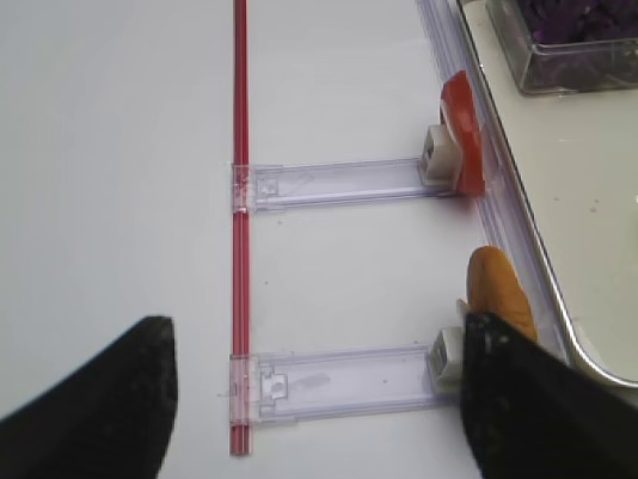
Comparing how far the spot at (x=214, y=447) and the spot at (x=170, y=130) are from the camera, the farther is the spot at (x=170, y=130).
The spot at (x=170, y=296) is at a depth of 36.6 cm.
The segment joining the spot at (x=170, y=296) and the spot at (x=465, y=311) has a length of 17.9 cm.
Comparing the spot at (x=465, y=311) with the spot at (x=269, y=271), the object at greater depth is the spot at (x=269, y=271).
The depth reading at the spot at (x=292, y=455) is 31.6 cm.
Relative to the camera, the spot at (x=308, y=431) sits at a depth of 32.2 cm.
